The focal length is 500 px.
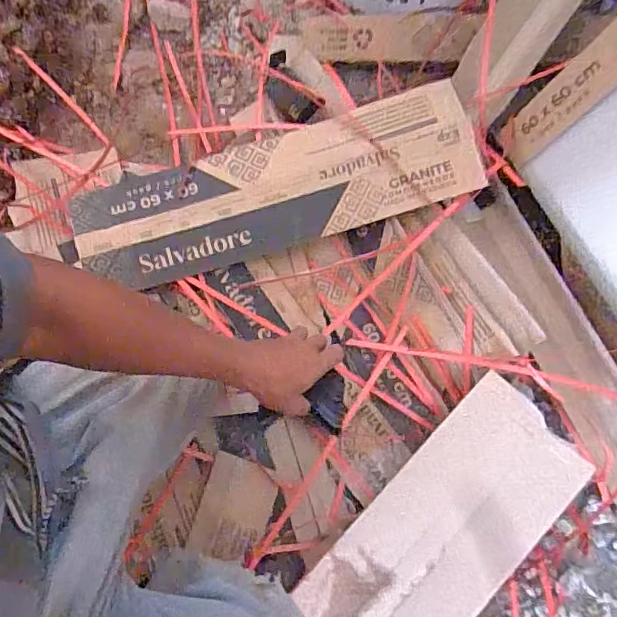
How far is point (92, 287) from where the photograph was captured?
15.25 inches

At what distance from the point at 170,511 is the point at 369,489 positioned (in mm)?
281

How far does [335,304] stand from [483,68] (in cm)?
51.1

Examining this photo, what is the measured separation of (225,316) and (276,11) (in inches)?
24.55

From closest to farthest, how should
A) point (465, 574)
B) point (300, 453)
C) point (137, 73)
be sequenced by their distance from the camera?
point (465, 574) < point (300, 453) < point (137, 73)

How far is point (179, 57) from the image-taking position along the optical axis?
2.969 feet

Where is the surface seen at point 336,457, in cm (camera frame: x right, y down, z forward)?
(3.4, 21.5, 72.9)

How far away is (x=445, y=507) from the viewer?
0.683 m

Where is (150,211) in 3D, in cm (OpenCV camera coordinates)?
(-24.0, -14.2, 72.8)

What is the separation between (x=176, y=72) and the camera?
0.887 meters

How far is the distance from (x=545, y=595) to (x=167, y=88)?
974mm

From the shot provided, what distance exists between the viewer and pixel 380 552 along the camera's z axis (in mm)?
670

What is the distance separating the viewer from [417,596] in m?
0.646

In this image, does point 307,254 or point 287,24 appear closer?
point 307,254

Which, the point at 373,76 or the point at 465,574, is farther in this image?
the point at 373,76

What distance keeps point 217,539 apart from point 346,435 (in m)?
0.232

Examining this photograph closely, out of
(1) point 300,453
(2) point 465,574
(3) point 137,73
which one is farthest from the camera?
(3) point 137,73

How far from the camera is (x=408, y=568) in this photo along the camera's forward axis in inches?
26.03

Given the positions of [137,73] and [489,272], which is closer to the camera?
[489,272]

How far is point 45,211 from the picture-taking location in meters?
0.725

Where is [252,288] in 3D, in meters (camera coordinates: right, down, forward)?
(-0.090, -0.027, 0.752)

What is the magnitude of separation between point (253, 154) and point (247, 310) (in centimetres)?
23.7

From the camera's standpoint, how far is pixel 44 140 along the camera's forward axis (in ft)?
2.544
